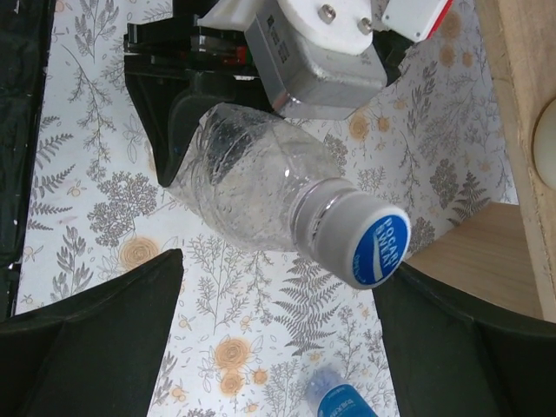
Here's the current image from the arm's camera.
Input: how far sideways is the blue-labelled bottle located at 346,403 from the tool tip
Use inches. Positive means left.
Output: -3.3
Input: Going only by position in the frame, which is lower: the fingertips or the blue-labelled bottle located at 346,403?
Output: the blue-labelled bottle located at 346,403
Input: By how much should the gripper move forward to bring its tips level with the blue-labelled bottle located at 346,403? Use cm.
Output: 0.6
